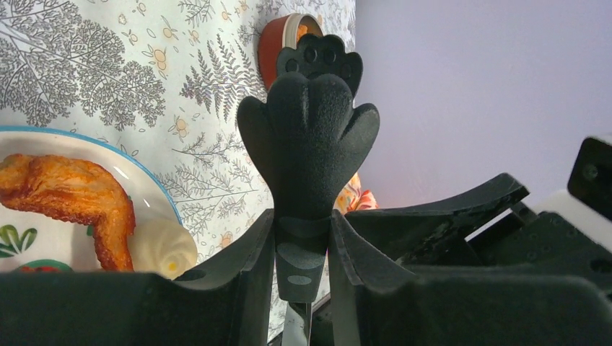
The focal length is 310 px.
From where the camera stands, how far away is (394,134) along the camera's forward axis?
765 millimetres

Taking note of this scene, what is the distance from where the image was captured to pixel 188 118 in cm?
29.0

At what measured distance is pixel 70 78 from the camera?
0.201 metres

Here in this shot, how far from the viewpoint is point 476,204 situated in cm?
19.6

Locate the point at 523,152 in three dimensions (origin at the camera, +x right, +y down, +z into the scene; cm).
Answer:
(45.7, -5.1, 65.0)

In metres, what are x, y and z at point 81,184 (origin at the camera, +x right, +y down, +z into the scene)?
(-0.133, 0.005, 0.181)

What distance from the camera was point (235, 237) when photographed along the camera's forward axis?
0.355 metres

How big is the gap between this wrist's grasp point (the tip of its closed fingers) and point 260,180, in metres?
0.256

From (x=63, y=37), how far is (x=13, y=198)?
0.109 metres

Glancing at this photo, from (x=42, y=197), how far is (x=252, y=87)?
25.9cm

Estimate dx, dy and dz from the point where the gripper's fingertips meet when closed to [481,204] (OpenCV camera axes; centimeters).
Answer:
(11.2, -0.1, 4.5)

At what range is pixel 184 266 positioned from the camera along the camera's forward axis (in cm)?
22.7

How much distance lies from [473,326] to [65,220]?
219mm

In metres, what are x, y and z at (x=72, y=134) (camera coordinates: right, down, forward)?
(-0.139, -0.025, 0.182)

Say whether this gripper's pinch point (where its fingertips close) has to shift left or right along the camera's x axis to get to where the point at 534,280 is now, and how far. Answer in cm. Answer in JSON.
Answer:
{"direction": "right", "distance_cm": 2.7}

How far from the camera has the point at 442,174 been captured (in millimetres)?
718

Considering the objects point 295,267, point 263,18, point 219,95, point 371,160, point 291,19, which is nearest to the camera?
point 295,267

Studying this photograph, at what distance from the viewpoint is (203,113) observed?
0.308 meters

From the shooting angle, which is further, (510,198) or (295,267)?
(510,198)

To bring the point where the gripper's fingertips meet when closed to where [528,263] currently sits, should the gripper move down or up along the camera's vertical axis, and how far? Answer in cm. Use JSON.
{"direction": "down", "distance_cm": 3.1}

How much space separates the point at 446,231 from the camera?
201mm

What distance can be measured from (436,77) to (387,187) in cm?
28.3

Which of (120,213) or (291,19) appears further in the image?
(291,19)

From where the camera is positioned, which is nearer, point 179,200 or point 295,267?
point 295,267

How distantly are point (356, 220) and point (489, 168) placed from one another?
608 millimetres

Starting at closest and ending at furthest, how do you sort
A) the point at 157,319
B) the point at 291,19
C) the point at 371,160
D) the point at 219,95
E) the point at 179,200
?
1. the point at 157,319
2. the point at 179,200
3. the point at 219,95
4. the point at 291,19
5. the point at 371,160

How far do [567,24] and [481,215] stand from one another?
26.70 inches
